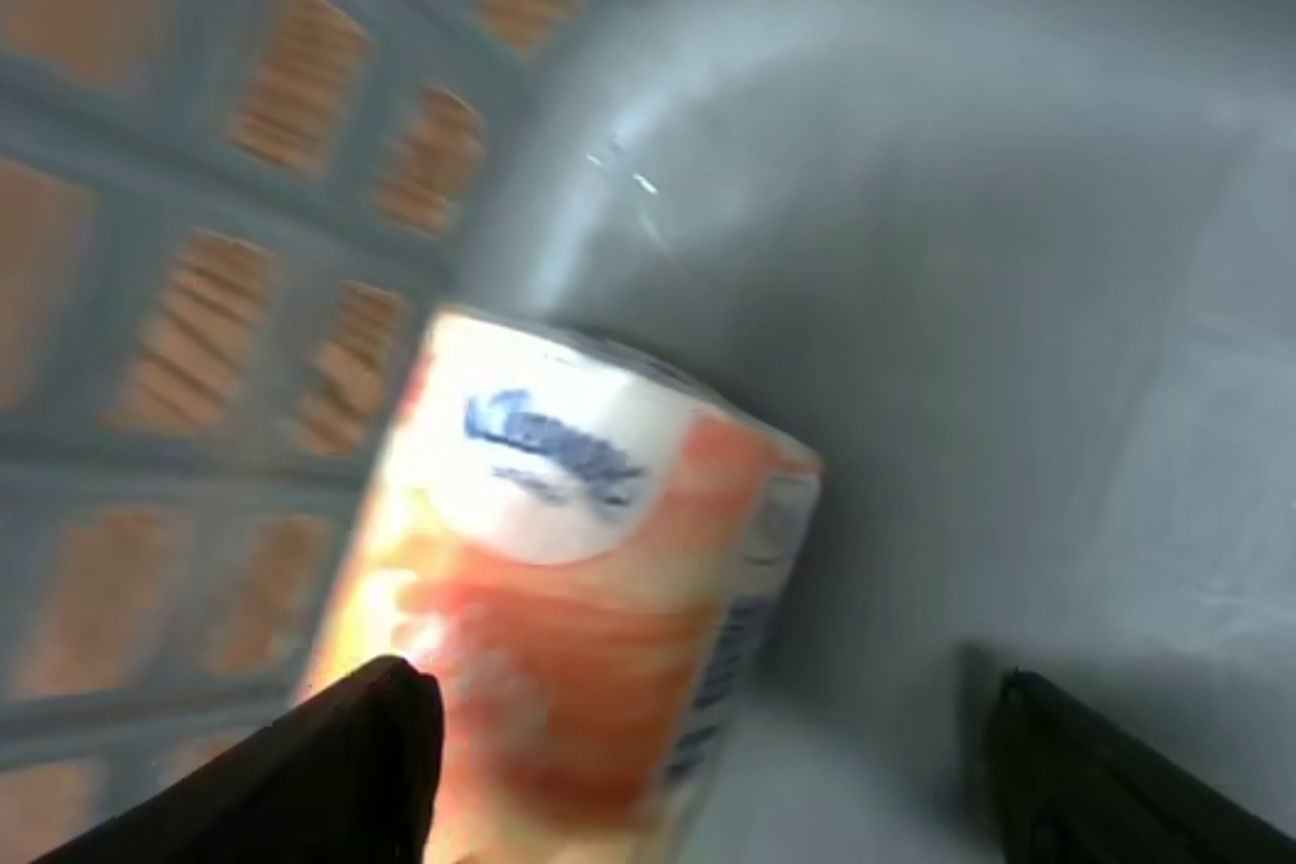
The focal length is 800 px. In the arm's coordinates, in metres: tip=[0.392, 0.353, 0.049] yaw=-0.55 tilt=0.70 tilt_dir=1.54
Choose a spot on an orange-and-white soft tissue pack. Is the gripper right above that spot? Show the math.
Orange-and-white soft tissue pack: at (570, 582)
Going straight down, the gripper lands at: (763, 676)
Offset right in the picture ≈ -0.014 m
Offset up in the picture ≈ 0.015 m
Picture right, in the arm's axes = (cos(yaw), sin(yaw)) = (cos(-0.55), sin(-0.55)) = (0.853, -0.523)
Picture up, in the arm's axes = (-sin(yaw), cos(yaw)) = (0.523, 0.853)
Move = offset right * picture right + offset up * picture up = -0.014 * (0.853, -0.523) + 0.015 * (0.523, 0.853) = (-0.004, 0.020) m
Target = tip + move = (0.392, 0.353) + (-0.004, 0.020) = (0.388, 0.373) m
Length of the move = sqrt((-0.004)^2 + 0.020^2) = 0.02040 m
Lined up (within 0.02 m)? 0.02040 >= 0.02, so no
